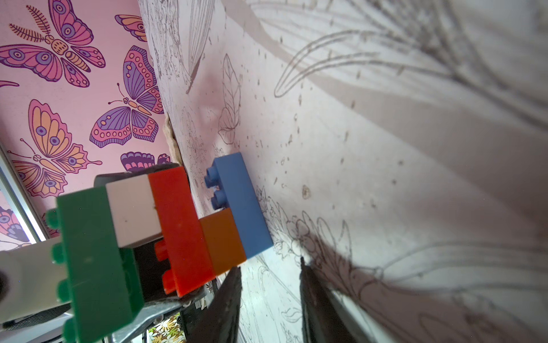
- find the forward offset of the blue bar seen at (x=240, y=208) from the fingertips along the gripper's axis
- Around 3.6 cm forward.
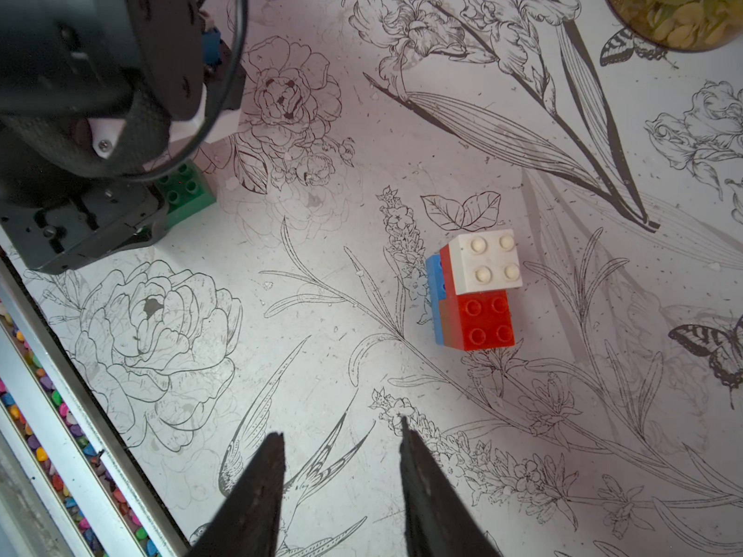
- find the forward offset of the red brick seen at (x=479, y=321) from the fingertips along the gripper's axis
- Around 9.7 cm forward.
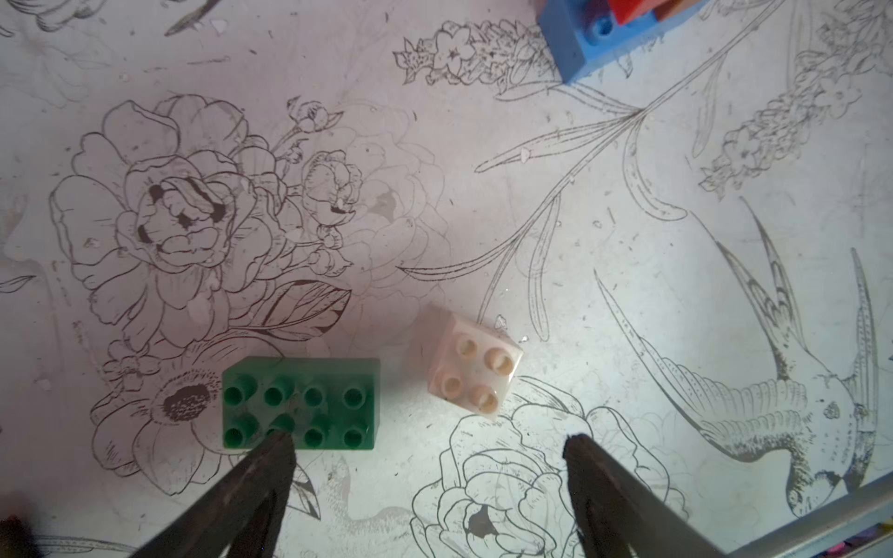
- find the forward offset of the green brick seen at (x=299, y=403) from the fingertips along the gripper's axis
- Around 3.1 cm forward.
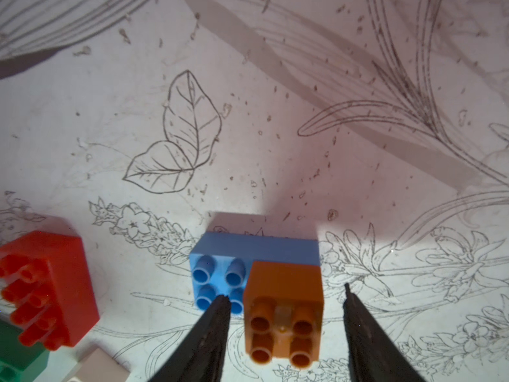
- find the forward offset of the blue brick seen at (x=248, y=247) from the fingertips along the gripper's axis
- Around 2.4 cm forward.
